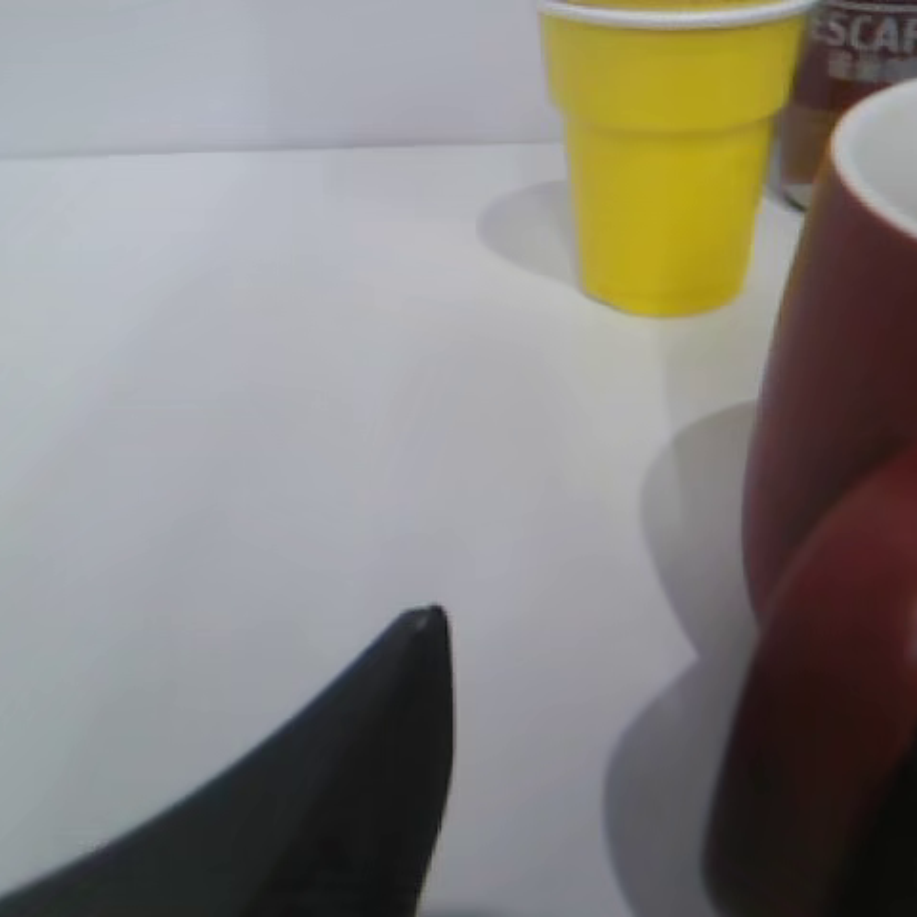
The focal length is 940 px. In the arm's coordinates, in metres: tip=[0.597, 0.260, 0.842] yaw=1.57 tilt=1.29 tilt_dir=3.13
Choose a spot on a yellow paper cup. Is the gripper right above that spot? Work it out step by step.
Yellow paper cup: at (665, 155)
Going straight down, the gripper lands at: (613, 812)
Gap right in the image ≈ 0.012 m
Gap up in the image ≈ 0.137 m
Image right, in the arm's axes = (cos(yaw), sin(yaw)) = (cos(1.57), sin(1.57)) = (0.001, 1.000)
Image up, in the arm's axes = (-sin(yaw), cos(yaw)) = (-1.000, 0.001)
Move = gap right × image right + gap up × image up = 0.012 × (0.001, 1.000) + 0.137 × (-1.000, 0.001) = (-0.137, 0.012) m
New position = tip + move = (0.597, 0.260) + (-0.137, 0.012) = (0.460, 0.272) m
Distance to move = √((-0.137)² + 0.012²) = 0.138 m
Lined up (within 0.02 m)? 0.138 ≥ 0.02, so no
